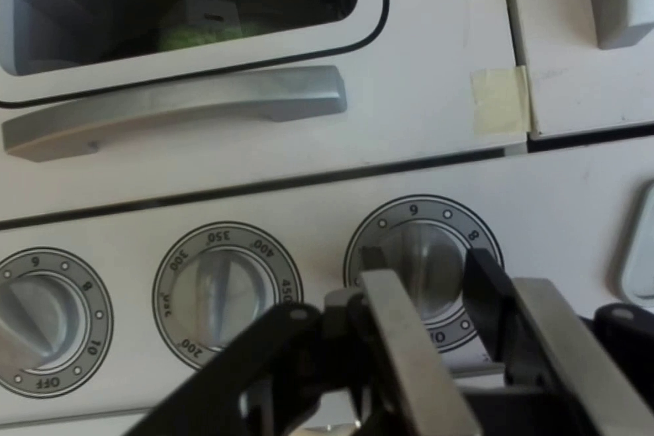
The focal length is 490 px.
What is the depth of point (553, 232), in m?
0.171
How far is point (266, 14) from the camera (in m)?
0.195
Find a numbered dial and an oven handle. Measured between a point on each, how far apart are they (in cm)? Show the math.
Numbered dial: pixel (228, 272), depth ≈ 17.0 cm
Oven handle: pixel (296, 92), depth ≈ 15.7 cm
Gap across the image ≈ 6.5 cm
Depth gap = 17.0 - 15.7 = 1.3 cm
Total distance = √(gap across the image² + depth gap²) = √(6.5² + 1.3²) = 6.6 cm
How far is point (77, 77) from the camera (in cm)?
18.5
